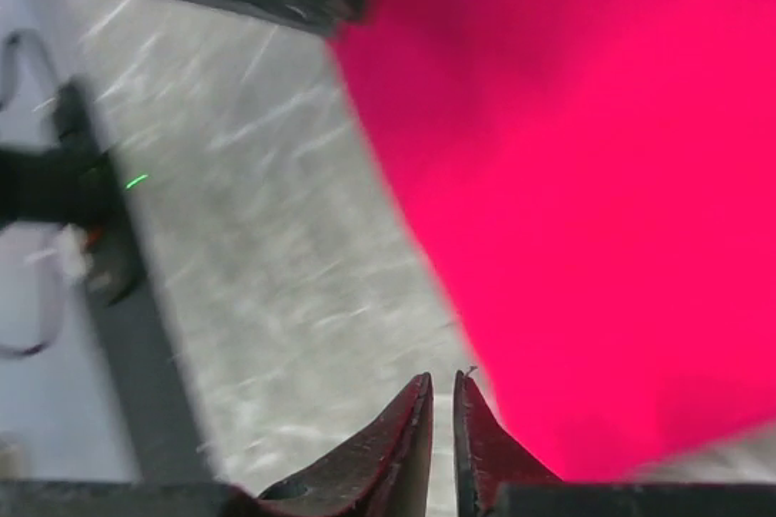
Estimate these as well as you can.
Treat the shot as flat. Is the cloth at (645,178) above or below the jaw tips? above
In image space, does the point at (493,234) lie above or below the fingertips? above
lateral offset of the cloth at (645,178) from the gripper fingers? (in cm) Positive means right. 7.6
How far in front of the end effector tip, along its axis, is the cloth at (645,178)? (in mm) 101
